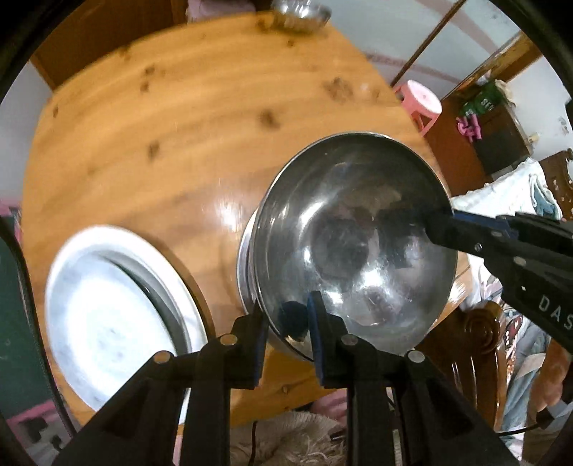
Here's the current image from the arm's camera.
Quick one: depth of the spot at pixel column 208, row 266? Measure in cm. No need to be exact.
about 20 cm
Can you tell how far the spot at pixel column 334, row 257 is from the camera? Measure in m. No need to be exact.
about 0.14 m
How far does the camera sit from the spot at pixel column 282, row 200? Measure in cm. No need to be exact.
about 12 cm
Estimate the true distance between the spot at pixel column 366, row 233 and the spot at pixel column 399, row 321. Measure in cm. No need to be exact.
about 7 cm
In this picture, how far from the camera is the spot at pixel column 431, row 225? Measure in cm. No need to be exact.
about 11 cm
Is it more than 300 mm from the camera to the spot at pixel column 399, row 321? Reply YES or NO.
NO
